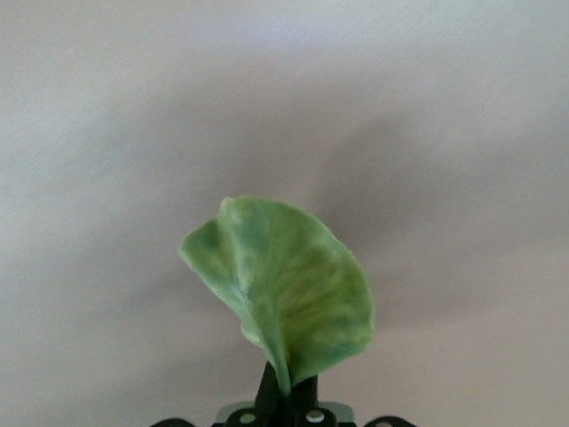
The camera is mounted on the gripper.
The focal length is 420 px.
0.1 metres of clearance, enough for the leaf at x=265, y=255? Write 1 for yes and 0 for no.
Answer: 1
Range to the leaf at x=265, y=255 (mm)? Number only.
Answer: 140
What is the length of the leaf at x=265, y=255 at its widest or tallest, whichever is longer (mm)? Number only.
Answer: 70
